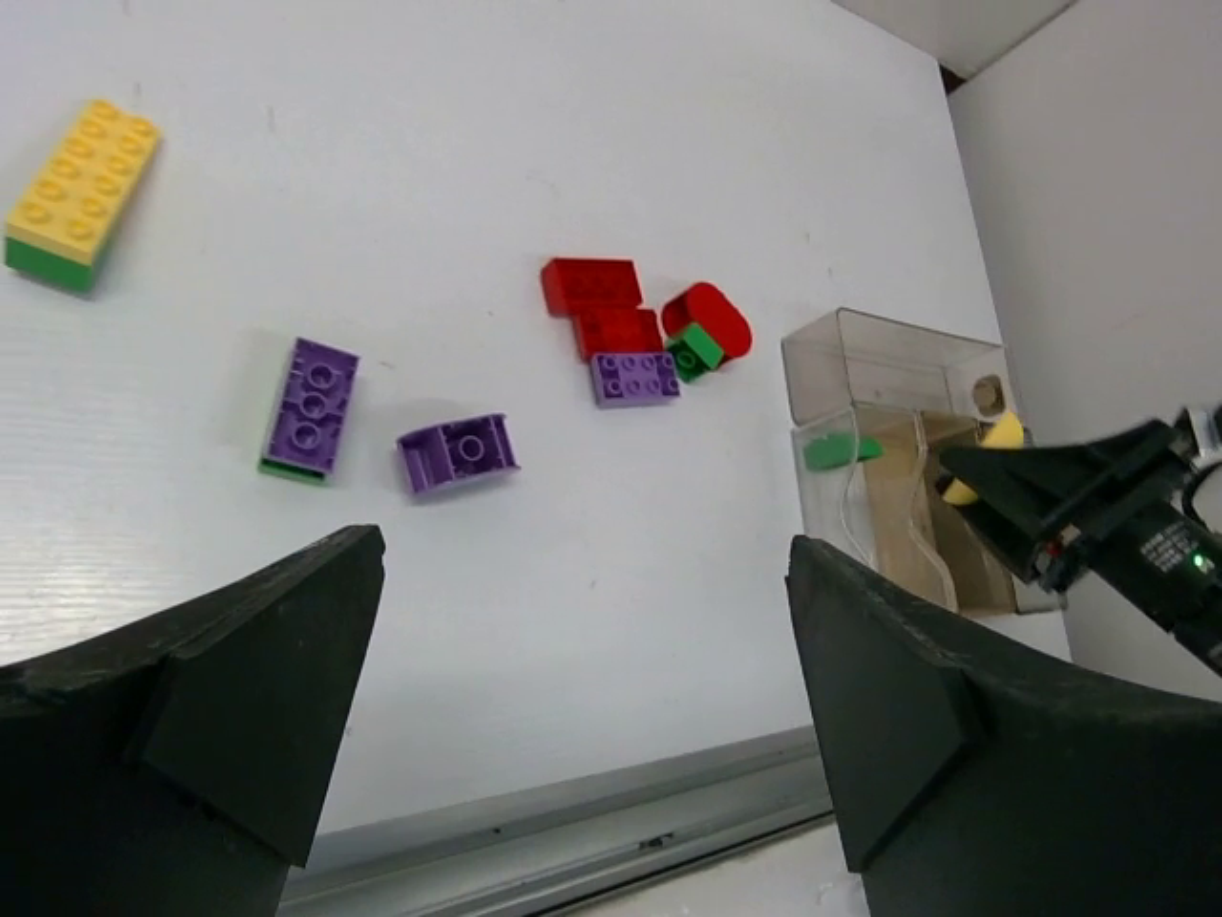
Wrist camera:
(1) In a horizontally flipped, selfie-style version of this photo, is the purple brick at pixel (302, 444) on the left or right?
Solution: Right.
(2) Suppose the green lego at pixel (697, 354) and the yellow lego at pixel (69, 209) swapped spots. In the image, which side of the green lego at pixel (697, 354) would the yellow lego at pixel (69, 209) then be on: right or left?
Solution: Right.
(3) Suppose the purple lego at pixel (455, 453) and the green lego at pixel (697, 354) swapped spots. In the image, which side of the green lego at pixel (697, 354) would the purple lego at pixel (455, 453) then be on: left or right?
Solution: Right.
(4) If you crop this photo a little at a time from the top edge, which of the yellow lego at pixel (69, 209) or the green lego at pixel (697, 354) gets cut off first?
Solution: The yellow lego.
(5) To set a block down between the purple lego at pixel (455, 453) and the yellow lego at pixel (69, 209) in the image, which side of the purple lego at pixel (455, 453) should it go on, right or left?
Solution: Left.
